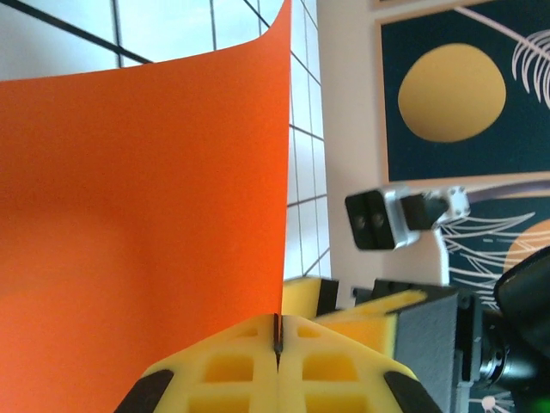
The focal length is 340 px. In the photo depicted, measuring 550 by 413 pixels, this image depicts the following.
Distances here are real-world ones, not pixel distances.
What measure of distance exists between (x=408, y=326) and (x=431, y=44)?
0.651 m

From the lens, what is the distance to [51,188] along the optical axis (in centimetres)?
12.6

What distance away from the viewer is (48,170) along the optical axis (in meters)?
0.125

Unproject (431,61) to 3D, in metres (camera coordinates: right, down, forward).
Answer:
(0.296, -0.275, 0.630)

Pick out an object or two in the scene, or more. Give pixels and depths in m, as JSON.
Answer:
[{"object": "paper", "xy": [137, 215], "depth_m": 0.147}]

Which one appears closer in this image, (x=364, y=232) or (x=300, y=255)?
(x=364, y=232)

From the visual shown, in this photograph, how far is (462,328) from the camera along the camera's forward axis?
159mm

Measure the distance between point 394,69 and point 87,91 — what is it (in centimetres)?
64.2

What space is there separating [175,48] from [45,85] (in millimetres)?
106

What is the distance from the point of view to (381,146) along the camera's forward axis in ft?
2.170

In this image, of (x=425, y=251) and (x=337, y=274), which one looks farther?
(x=337, y=274)

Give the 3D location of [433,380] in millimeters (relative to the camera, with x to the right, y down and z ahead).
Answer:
(67, 71, 140)

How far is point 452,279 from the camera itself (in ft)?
2.139

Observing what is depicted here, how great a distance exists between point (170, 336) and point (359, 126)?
23.66 inches

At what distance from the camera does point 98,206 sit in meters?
0.138

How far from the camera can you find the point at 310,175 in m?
0.526

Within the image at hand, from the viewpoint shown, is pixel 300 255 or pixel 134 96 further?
pixel 300 255

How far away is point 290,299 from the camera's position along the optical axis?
0.229 meters
